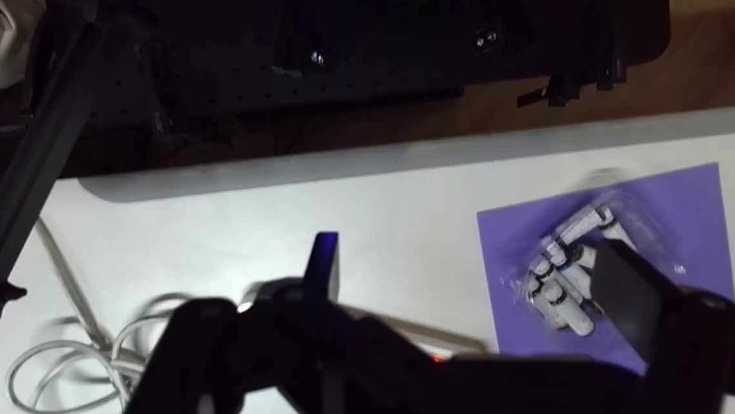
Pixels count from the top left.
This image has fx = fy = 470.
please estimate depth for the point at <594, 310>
Approximately 57.1 centimeters.
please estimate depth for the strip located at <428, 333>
Approximately 59.9 centimeters.
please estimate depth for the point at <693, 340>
Approximately 9.3 centimeters.
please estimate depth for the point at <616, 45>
Approximately 56.6 centimeters.
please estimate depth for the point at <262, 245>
Approximately 56.9 centimeters.
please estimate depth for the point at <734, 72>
Approximately 134.2 centimeters.
